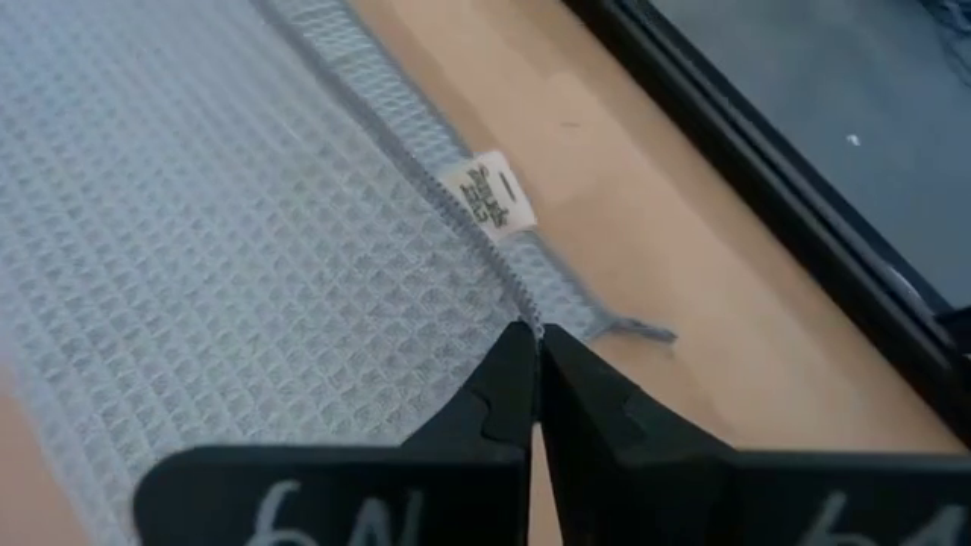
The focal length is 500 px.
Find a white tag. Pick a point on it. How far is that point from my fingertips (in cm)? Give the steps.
Where the fingertips would meet: pixel (530, 357), depth ≈ 10.9 cm
White tag: pixel (486, 193), depth ≈ 23.6 cm
Forward = object depth - fingertip depth = 23.6 - 10.9 = 12.7 cm
Right of the fingertips ≈ -0.9 cm
Down from the fingertips ≈ -5.7 cm
Distance = √(forward² + right² + down²) = √(12.7² + (-0.9)² + (-5.7)²) = 13.9 cm
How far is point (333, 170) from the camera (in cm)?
21.3
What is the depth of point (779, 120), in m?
1.63
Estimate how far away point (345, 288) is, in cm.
19.4
